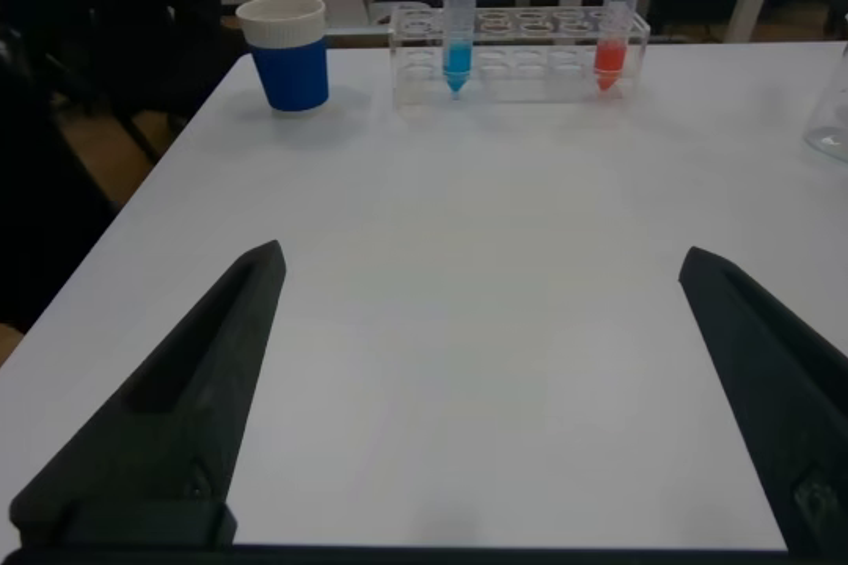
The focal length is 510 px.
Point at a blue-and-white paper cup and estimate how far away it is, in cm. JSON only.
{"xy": [281, 22], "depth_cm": 42.2}
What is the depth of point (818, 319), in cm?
29.8
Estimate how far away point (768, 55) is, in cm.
58.4
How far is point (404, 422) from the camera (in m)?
0.252
